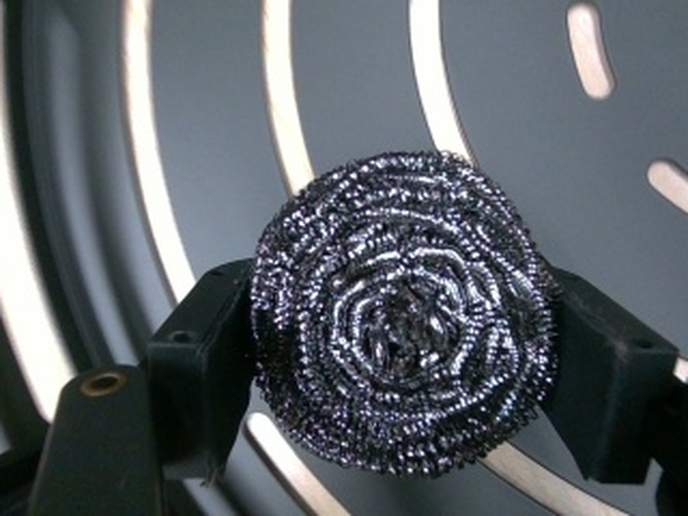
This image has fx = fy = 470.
pixel (x=226, y=196) rearward offset from pixel (x=420, y=293) (cm)	6.2
distance from the scourer near (x=405, y=317) to pixel (x=678, y=394) (cm)	3.9
the scourer near (x=405, y=317) distance from viewpoint (cm)	6.7
Euclidean distance pixel (x=405, y=456) to pixel (x=420, y=293) (cm)	2.6
pixel (x=678, y=394) depth (cm)	6.4
pixel (x=9, y=183) compared to pixel (x=680, y=396), nearer	pixel (x=680, y=396)
far object pixel (x=454, y=93) vs pixel (x=405, y=456)	pixel (x=454, y=93)
